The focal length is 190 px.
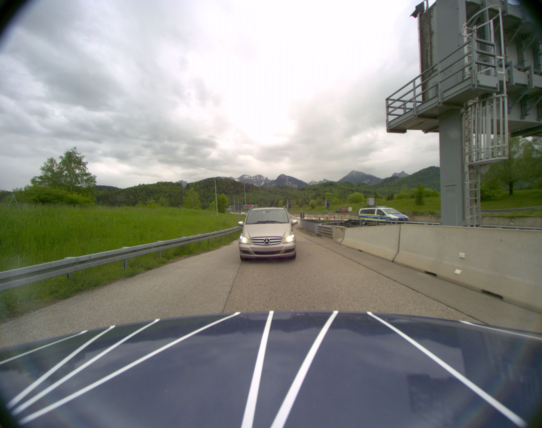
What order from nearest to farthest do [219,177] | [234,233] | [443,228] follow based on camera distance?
[443,228]
[234,233]
[219,177]

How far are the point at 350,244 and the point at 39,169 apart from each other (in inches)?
1760

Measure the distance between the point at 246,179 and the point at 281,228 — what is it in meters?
45.6

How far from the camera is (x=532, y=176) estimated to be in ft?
96.2

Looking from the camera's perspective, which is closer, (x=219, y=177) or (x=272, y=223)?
(x=272, y=223)

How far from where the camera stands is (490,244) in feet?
11.2

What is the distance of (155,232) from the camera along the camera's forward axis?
409 inches

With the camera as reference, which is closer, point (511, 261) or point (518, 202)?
point (511, 261)

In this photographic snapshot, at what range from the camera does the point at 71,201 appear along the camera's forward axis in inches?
686

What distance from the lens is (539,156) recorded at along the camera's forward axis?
28454mm

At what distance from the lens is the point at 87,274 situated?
4269 mm

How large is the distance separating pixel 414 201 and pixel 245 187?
45.8 metres

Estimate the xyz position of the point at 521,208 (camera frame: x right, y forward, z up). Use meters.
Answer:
(32.11, 24.54, 0.96)

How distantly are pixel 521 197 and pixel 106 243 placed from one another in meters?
56.5

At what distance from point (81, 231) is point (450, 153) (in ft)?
45.0

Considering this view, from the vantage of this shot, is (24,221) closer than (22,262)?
No

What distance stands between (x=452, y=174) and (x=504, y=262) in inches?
177

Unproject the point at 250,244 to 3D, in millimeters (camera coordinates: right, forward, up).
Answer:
(-657, 5806, -869)

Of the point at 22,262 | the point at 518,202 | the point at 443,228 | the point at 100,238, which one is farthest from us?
the point at 518,202

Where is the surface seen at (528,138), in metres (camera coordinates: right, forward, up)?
(12.75, 9.45, 3.86)

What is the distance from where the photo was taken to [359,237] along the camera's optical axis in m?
7.83

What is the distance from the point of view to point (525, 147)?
3088 cm

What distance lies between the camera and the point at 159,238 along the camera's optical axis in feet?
31.3
